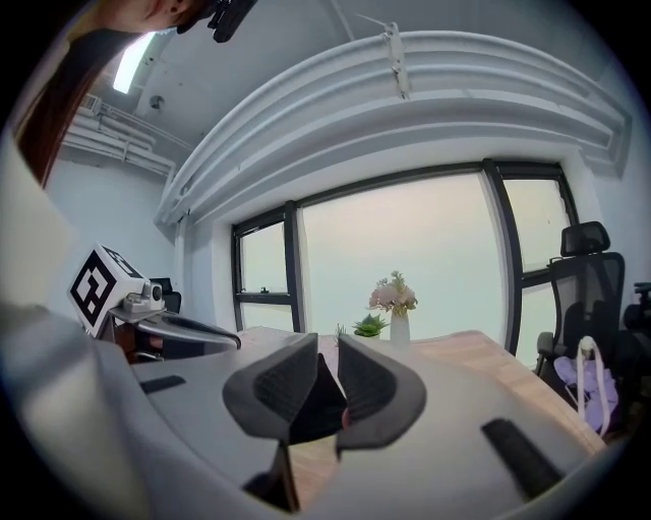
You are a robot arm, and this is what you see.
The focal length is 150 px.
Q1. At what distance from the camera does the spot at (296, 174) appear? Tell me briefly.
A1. The camera is separated from the spot at (296, 174) by 41.3 inches.

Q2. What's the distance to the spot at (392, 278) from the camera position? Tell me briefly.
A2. Measured from the camera, the spot at (392, 278) is 21.5 inches away.

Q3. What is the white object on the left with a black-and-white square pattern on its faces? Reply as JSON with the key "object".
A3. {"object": "cube with fiducial markers"}

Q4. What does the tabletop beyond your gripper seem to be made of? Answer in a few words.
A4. Light wood or wood-look laminate

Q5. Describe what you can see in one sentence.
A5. A fisheye view over a gripper with dark fingers shows a room with frosted windows, white pipes overhead, a table with flowers and a green plant, a black office chair on the right, and part of a person at the upper left.

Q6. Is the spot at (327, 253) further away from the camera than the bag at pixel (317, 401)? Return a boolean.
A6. true

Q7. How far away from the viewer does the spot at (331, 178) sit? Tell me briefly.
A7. From the lens, the spot at (331, 178) is about 42.5 inches away.

